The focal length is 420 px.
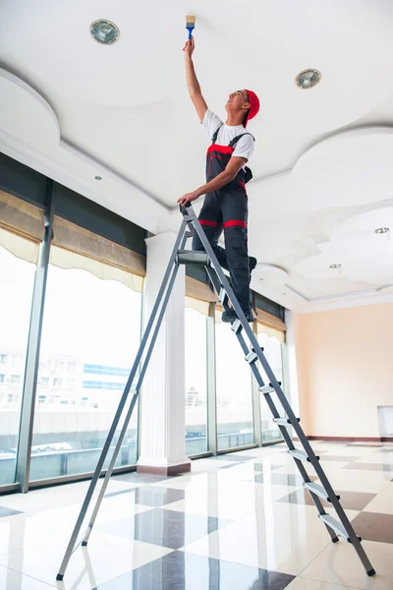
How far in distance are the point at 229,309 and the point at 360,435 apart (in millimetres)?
7132

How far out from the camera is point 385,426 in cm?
779

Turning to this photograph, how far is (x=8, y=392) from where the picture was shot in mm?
3408

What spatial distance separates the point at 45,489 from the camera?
11.4ft

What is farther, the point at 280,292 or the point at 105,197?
the point at 280,292

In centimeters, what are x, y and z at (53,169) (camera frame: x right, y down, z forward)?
(-125, -110, 366)

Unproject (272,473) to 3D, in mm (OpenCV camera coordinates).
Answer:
(770, 1804, 4223)

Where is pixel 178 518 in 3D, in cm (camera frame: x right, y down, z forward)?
(-11, 134, 249)

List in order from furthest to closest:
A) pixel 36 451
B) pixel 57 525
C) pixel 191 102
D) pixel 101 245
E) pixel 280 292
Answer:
pixel 280 292 → pixel 101 245 → pixel 36 451 → pixel 191 102 → pixel 57 525

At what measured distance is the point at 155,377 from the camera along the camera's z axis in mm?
4422

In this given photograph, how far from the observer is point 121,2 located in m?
2.15

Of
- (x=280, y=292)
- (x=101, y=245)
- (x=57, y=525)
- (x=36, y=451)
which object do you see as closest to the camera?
(x=57, y=525)

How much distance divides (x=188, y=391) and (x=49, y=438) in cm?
228

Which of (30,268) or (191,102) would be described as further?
(30,268)

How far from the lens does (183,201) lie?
186 centimetres

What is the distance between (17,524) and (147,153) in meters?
2.89

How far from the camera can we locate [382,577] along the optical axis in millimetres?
1584

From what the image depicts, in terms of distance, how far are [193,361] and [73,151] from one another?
10.8ft

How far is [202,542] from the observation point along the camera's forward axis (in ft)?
6.72

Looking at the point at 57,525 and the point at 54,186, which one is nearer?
the point at 57,525

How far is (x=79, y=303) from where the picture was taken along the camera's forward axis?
13.8 ft

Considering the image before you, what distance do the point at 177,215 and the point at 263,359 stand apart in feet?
10.6

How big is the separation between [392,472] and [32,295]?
3.93 meters
